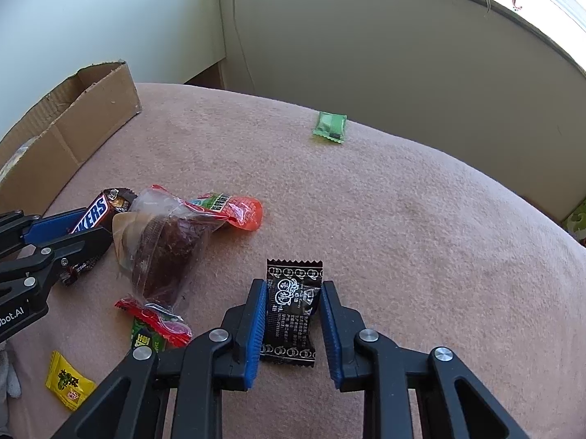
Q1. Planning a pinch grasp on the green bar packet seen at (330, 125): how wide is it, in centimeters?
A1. Approximately 2.3 centimeters

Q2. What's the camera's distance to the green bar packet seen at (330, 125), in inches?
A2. Approximately 7.6 inches

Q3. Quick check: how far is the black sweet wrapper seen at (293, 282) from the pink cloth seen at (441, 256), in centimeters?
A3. Approximately 9.3 centimeters

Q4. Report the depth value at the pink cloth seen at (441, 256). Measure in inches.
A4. Approximately 5.2 inches

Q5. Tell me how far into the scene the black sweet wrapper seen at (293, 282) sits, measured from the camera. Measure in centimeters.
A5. Approximately 11.7 centimeters

